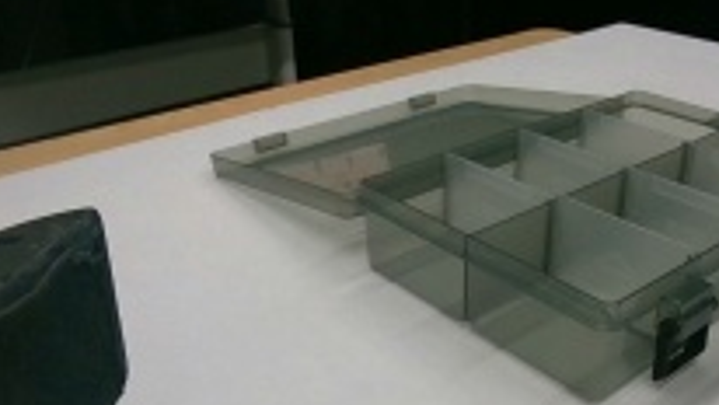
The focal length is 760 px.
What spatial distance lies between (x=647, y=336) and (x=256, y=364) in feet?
0.455

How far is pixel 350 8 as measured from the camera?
2003 mm

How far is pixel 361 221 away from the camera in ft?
1.256

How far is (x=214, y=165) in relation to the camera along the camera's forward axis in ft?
1.391

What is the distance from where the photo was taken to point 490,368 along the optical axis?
267mm

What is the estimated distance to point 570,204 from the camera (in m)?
0.287

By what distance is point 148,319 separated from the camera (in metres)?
0.308

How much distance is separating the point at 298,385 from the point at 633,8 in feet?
3.200

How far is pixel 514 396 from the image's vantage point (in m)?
0.253

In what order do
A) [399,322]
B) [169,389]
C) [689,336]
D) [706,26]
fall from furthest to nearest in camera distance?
[706,26]
[399,322]
[169,389]
[689,336]

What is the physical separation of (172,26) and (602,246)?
6.053 feet

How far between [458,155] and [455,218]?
0.095 feet

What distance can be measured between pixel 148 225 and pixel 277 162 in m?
0.086

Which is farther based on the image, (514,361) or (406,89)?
(406,89)

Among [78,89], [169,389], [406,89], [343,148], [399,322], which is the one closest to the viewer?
[169,389]

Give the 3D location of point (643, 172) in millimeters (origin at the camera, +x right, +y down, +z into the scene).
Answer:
(121, -13, 314)

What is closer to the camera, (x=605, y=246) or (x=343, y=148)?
(x=605, y=246)

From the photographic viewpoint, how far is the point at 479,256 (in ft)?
0.864

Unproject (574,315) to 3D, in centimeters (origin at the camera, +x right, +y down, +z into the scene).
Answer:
(6.8, 3.6, 23.2)

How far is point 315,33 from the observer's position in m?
2.002

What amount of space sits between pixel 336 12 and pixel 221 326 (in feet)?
5.823

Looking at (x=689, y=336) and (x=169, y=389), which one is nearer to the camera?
(x=689, y=336)

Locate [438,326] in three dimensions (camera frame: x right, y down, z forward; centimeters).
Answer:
(3.1, 4.9, 29.4)
